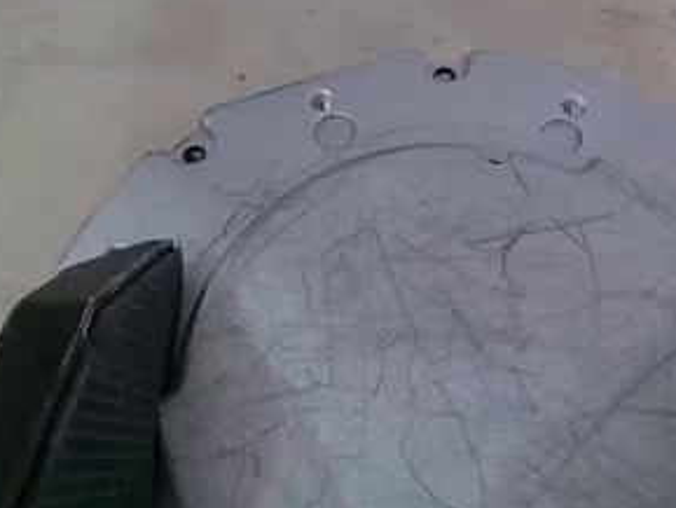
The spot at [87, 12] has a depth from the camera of 156 millimetres.
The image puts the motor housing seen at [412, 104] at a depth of 112 millimetres.
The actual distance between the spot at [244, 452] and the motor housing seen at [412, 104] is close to 47 millimetres.
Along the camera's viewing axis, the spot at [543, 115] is 111 millimetres out.
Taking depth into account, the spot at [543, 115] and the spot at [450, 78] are 14 millimetres apart.
